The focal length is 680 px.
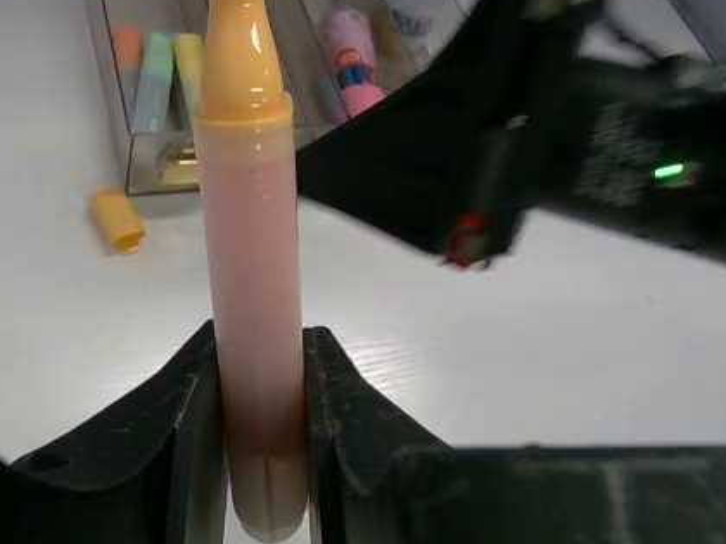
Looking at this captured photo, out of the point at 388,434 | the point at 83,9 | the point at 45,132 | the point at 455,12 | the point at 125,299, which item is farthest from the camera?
the point at 455,12

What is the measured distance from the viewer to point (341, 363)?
116 millimetres

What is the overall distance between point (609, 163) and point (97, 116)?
14.92 inches

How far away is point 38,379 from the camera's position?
368 mm

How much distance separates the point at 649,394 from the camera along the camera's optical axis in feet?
1.747

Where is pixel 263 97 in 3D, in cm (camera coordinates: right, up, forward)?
(-1.3, 2.3, 8.9)

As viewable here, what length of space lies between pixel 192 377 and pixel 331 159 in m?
0.164

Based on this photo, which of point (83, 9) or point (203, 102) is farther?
point (83, 9)

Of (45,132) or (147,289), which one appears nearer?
(147,289)

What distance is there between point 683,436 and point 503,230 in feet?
1.241

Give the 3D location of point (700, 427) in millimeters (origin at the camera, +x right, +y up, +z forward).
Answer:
(254, -117, 535)

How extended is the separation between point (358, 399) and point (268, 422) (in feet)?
0.060

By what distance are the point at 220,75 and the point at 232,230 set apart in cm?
2.1

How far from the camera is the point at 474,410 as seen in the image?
46.8cm

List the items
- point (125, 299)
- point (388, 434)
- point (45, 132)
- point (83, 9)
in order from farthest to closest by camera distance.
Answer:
point (83, 9)
point (45, 132)
point (125, 299)
point (388, 434)

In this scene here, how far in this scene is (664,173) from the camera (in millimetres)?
212

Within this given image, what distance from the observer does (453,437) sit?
1.481 ft

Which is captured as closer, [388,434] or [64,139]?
[388,434]

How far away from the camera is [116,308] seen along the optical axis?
15.99 inches

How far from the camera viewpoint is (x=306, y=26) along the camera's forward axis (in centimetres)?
54.1

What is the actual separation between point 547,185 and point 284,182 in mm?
146

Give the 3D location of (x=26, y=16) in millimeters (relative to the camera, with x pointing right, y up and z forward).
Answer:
(-259, 198, 493)

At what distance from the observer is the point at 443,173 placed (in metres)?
0.238
